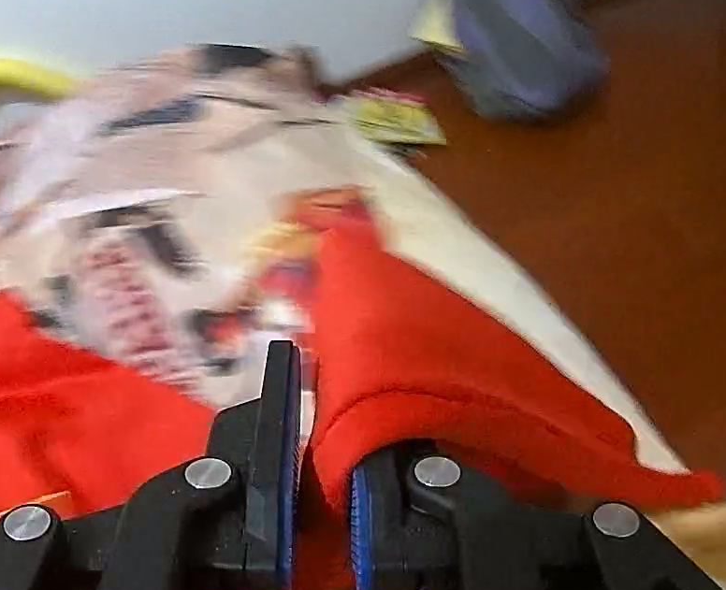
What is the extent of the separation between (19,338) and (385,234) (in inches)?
12.54

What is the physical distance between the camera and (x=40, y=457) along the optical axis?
339 mm

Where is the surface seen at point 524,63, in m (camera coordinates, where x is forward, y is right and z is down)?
(1.155, 0.363, -0.495)

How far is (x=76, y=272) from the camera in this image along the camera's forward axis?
45.0 centimetres

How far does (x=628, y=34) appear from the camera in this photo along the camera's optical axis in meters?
1.403

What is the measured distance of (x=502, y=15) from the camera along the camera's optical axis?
44.71 inches

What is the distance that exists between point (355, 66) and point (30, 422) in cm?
126.5

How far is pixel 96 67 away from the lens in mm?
1168

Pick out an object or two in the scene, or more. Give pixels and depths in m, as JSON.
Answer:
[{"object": "purple backpack", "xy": [515, 40], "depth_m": 1.145}, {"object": "wooden floor", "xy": [702, 180], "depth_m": 1.058}]

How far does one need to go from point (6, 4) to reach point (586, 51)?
1347 mm

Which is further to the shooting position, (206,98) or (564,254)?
(564,254)

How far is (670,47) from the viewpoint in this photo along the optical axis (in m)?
1.331

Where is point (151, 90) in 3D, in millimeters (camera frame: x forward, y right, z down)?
(595, -241, -230)

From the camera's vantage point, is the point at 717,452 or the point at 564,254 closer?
the point at 717,452

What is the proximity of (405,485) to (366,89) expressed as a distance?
1455 millimetres

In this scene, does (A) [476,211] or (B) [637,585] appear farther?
(A) [476,211]

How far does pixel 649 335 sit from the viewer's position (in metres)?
0.907

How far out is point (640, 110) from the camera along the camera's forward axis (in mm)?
1218
